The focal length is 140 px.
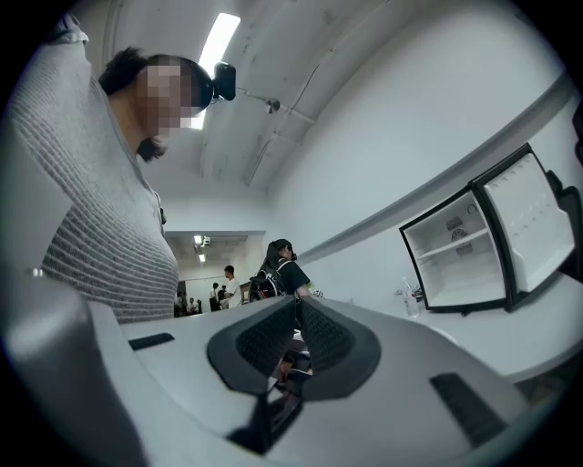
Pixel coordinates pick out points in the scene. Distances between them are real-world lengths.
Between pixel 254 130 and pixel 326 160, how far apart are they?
4.274 feet

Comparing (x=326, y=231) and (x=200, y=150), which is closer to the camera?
(x=326, y=231)

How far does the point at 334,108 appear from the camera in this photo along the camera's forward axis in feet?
4.59

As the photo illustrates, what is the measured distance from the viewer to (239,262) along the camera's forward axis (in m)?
4.68

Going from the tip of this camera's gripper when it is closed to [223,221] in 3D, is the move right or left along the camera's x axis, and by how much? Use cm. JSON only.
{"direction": "left", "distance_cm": 127.1}

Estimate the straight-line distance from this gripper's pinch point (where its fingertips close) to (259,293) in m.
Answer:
0.96

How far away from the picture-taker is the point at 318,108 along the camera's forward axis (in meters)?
1.56

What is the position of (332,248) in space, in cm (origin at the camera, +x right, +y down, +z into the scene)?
(53.1, 23.9, 178.5)

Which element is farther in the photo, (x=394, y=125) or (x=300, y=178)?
(x=300, y=178)

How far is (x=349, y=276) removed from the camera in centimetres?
155.9

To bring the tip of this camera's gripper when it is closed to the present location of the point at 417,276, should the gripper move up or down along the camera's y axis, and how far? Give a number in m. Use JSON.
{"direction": "down", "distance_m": 0.186}

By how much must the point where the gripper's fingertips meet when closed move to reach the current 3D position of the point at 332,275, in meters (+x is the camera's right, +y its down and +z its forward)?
(0.546, 0.559, 1.665)

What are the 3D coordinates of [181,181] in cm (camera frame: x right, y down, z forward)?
(-215.1, -95.8, 214.7)

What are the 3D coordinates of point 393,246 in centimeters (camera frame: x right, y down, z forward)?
(97.0, 15.5, 114.7)

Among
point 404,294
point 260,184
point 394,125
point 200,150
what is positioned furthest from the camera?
point 260,184

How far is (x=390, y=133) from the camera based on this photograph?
0.94 m

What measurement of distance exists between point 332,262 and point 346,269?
24.1cm

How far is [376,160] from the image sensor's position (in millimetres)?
1093

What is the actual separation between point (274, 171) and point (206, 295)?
4.40 metres

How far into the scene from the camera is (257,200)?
2891 mm

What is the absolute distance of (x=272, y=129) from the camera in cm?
179.4

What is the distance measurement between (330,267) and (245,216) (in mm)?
1831

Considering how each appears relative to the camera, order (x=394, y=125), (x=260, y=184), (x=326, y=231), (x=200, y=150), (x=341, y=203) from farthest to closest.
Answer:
1. (x=260, y=184)
2. (x=200, y=150)
3. (x=326, y=231)
4. (x=341, y=203)
5. (x=394, y=125)

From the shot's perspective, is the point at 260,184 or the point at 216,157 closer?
the point at 216,157

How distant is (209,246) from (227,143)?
12.390 ft

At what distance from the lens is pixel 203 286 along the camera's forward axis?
3.95 metres

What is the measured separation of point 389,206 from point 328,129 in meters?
1.26
